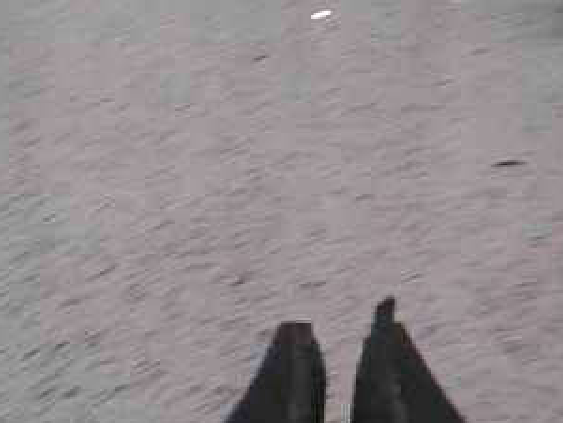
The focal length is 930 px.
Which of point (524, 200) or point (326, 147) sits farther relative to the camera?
point (326, 147)

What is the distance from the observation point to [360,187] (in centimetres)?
30.4

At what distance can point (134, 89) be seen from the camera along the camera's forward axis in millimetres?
364

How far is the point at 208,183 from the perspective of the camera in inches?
12.09

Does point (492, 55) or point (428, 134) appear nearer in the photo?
point (428, 134)

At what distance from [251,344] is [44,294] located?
61mm

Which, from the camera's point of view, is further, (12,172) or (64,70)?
(64,70)

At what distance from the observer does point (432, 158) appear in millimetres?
318

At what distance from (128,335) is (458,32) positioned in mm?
230

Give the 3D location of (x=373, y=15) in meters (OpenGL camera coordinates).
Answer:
(0.043, 0.092, -0.426)

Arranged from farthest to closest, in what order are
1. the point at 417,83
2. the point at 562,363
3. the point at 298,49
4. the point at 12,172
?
1. the point at 298,49
2. the point at 417,83
3. the point at 12,172
4. the point at 562,363

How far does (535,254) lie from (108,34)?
0.729 feet

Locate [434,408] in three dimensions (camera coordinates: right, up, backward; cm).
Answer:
(1.5, -1.9, -9.2)

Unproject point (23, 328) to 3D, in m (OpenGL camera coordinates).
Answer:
(-0.066, -0.030, -0.250)

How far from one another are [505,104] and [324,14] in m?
0.114

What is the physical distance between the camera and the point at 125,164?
1.038 ft

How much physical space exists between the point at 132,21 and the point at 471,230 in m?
0.210

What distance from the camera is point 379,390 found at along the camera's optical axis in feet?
0.316

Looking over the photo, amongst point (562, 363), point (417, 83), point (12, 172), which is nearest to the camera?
point (562, 363)

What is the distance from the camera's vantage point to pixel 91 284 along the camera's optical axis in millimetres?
264

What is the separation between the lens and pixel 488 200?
29.7 centimetres

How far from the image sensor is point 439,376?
0.762 ft

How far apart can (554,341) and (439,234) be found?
5.3 cm
